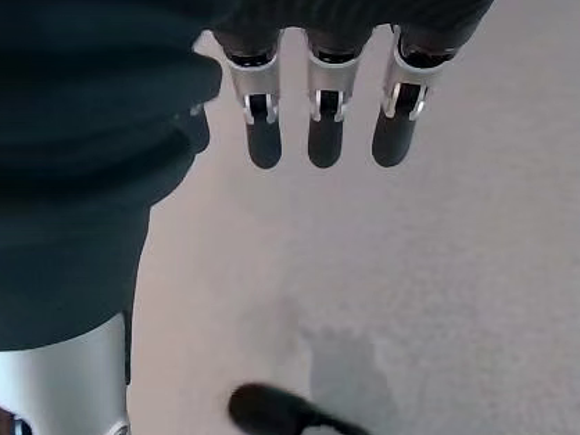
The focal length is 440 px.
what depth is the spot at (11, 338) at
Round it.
8 cm
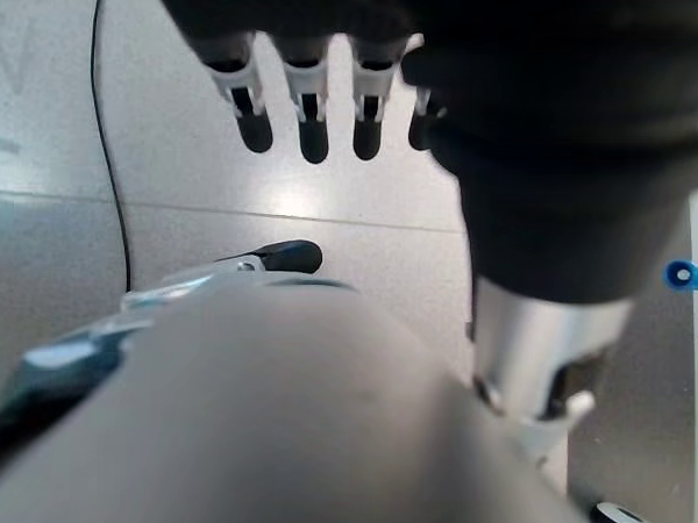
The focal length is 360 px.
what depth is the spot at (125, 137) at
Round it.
63 cm
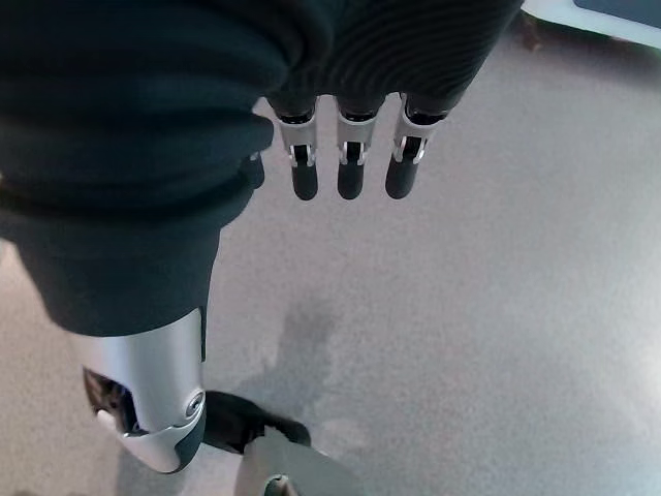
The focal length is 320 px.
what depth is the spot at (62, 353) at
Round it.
50 cm
